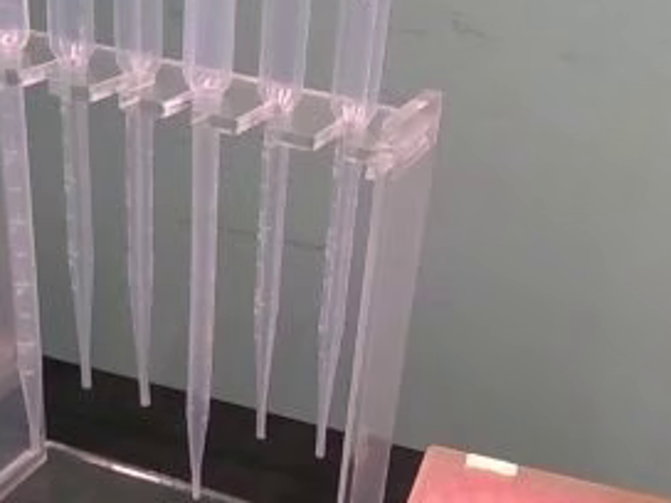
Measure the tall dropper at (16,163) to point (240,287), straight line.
approx. 43.9cm
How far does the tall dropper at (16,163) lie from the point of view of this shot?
approx. 33.5cm
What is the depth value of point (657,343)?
approx. 70.2cm
